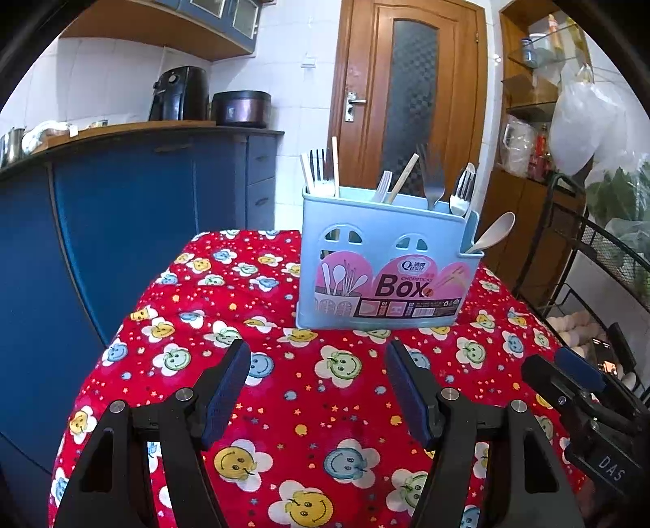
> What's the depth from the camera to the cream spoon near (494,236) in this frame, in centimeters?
~22 centimeters
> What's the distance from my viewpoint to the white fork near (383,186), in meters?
~0.22 meters
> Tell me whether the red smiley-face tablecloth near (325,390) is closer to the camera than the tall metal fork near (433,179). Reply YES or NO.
YES
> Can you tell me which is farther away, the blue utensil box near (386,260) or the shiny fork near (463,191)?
The shiny fork
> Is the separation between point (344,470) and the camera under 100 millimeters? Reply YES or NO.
NO
